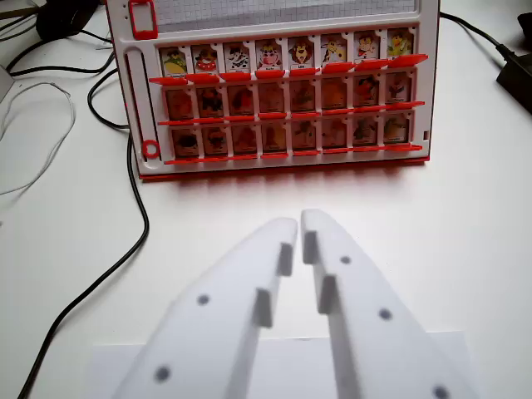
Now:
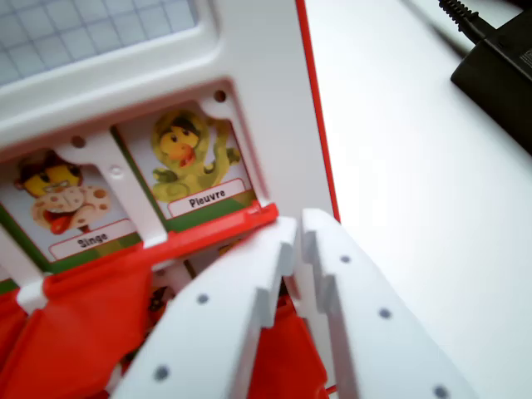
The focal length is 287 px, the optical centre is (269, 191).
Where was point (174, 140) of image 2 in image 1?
[396, 38]
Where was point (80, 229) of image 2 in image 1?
[363, 56]
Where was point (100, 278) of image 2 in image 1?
[368, 65]
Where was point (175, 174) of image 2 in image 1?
[392, 48]
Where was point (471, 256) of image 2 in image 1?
[486, 142]
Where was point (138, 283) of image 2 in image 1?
[382, 63]
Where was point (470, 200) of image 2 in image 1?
[492, 124]
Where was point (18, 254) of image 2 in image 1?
[351, 55]
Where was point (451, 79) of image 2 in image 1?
[496, 80]
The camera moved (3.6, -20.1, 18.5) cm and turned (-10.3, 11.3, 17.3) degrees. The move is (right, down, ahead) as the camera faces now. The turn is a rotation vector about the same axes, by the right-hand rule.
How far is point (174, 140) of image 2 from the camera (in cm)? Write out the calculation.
In image 1: (396, 38)
Lens distortion: small
With the camera's turn undone = (396, 38) rotated by (10.3, -11.3, -17.3) degrees = (284, -51)
Disparity in y = -51 - 140 = -191 px
Pixels from centre = -51 - 191 = -242 px
Depth = (focal length × move down - pixels from centre × move ahead) / disparity = (287 × (-20.1) - (-242) × 18.5) / (-191) = (-5768.7 - (-4477)) / (-191) = -1291.7 / (-191) = 6.8 cm
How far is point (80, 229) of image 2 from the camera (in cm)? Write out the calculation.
In image 1: (363, 56)
Lens distortion: small
With the camera's turn undone = (363, 56) rotated by (10.3, -11.3, -17.3) degrees = (256, -23)
Disparity in y = -23 - 229 = -252 px
Pixels from centre = -23 - 191 = -214 px
Depth = (focal length × move down - pixels from centre × move ahead) / disparity = (287 × (-20.1) - (-214) × 18.5) / (-252) = (-5768.7 - (-3959)) / (-252) = -1809.7 / (-252) = 7.2 cm
